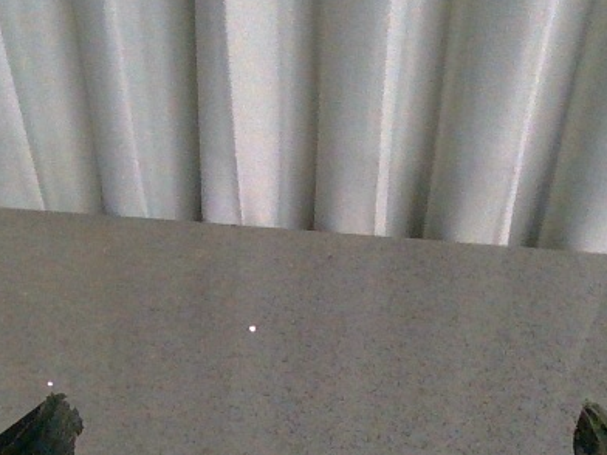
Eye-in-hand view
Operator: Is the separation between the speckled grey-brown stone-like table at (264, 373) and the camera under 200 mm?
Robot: no
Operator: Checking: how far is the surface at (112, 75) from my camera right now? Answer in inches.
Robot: 25.1 in
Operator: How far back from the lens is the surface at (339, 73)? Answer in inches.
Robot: 24.4 in
